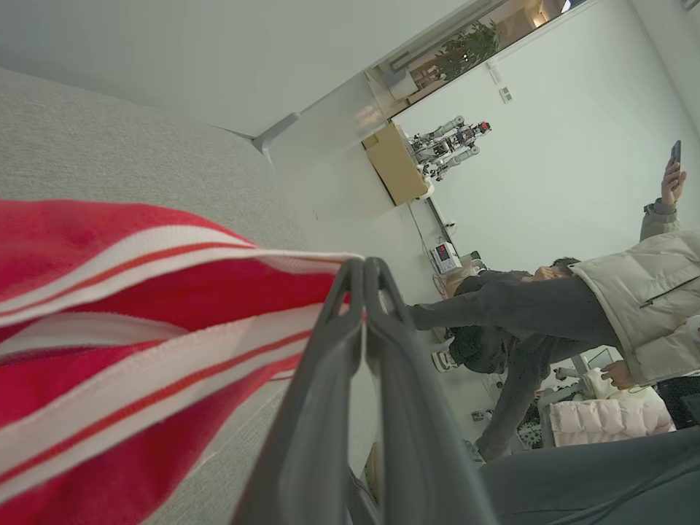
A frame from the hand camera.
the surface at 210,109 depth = 0.87 m
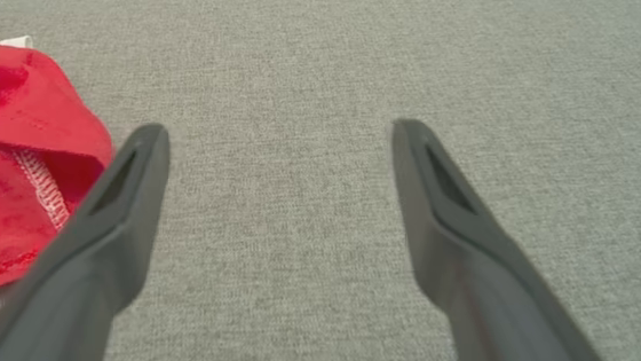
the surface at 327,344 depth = 0.18 m
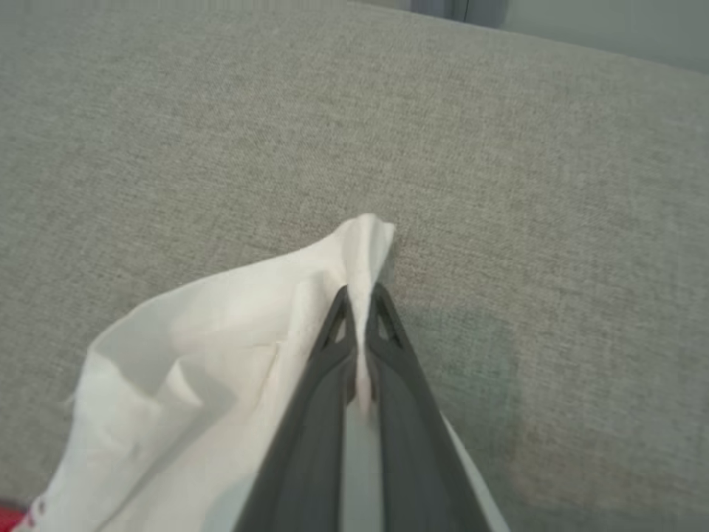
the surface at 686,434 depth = 0.11 m
